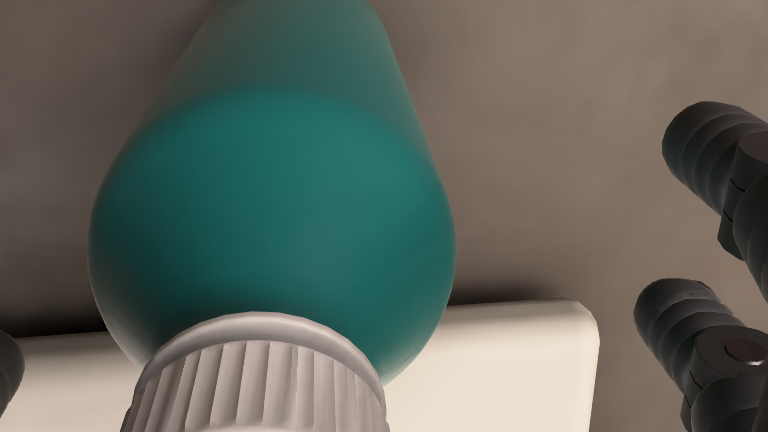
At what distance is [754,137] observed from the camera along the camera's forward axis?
0.110 meters

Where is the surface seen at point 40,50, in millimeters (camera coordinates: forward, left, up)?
(224, 106, 51)

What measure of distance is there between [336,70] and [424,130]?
12.7 centimetres

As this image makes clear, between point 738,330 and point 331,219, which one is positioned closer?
point 331,219

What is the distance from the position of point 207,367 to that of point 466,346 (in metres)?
0.178

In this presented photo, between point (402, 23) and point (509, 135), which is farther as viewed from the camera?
point (509, 135)

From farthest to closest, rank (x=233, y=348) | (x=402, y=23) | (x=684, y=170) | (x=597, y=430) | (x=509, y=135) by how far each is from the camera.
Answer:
(x=597, y=430), (x=509, y=135), (x=402, y=23), (x=684, y=170), (x=233, y=348)

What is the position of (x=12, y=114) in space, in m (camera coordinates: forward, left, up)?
(0.232, 0.119, 0.032)

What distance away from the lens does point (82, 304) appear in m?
0.266

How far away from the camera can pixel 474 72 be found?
0.238 meters

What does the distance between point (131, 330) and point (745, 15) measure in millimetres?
220

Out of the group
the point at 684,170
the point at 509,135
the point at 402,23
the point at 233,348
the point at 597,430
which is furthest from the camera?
the point at 597,430

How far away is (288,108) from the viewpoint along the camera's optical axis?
102 millimetres

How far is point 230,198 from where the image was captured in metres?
0.095

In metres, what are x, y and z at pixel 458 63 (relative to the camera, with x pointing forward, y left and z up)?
(0.236, -0.024, 0.050)

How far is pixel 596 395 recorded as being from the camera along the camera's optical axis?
30.6 centimetres

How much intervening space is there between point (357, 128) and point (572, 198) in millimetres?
174

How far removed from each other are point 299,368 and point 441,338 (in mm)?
174

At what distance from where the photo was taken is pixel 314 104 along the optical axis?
0.341 ft

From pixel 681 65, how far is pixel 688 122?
0.133 m

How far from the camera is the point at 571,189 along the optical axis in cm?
26.1

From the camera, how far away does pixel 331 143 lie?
101 mm

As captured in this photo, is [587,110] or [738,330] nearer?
[738,330]
